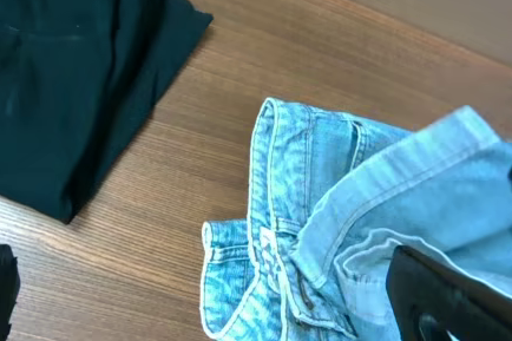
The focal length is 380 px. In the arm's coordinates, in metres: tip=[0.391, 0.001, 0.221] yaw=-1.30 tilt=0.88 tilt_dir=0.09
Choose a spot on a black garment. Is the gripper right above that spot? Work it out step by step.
Black garment: pixel (12, 44)
Spot straight below the gripper: (141, 282)
Gap right in the picture ≈ -0.124 m
Gap up in the picture ≈ 0.182 m
Picture right, in the arm's axes = (cos(yaw), sin(yaw)) = (cos(-1.30), sin(-1.30)) = (0.267, -0.964)
Picture up, in the arm's axes = (-sin(yaw), cos(yaw)) = (0.964, 0.267)
Move = gap right · picture right + gap up · picture up = -0.124 · (0.267, -0.964) + 0.182 · (0.964, 0.267) = (0.142, 0.168) m
Goal = tip + move = (0.391, 0.001) + (0.142, 0.168) = (0.533, 0.169) m
Distance to move = √(0.142² + 0.168²) = 0.220 m
Lined up (within 0.02 m)? 0.220 ≥ 0.02, so no
